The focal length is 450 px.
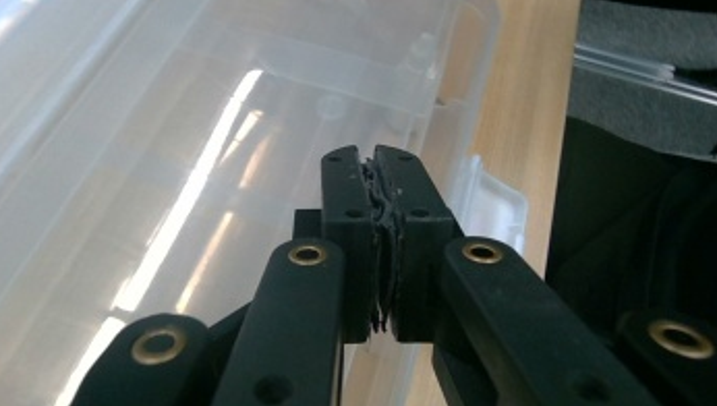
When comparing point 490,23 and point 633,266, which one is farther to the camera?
point 633,266

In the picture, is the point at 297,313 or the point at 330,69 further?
the point at 330,69

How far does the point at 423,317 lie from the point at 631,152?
0.442 metres

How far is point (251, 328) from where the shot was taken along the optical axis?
61 mm

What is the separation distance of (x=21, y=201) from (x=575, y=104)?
1.189 meters

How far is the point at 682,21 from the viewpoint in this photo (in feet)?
4.260

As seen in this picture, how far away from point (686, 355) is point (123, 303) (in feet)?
0.971

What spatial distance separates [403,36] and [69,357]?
352 mm

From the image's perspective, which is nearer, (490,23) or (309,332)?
(309,332)

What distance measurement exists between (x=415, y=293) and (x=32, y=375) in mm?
282

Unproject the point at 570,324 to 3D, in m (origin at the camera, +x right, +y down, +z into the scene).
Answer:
(0.029, 0.016, 0.063)

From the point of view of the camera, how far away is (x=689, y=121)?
1154 millimetres

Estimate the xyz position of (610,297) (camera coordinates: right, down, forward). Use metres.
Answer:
(0.187, 0.070, 0.346)

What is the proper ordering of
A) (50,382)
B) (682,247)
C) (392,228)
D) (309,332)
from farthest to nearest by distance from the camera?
1. (682,247)
2. (50,382)
3. (392,228)
4. (309,332)

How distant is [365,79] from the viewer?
0.374m

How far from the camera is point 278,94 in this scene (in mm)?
362

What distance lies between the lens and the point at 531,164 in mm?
347

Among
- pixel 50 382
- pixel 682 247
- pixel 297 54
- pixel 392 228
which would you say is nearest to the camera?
pixel 392 228

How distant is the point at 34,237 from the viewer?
0.295m

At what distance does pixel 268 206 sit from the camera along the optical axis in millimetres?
317

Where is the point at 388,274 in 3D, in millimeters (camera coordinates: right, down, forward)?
(6, 14, 91)

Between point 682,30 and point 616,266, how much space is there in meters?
1.280

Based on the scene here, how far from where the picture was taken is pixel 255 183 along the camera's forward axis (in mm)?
325
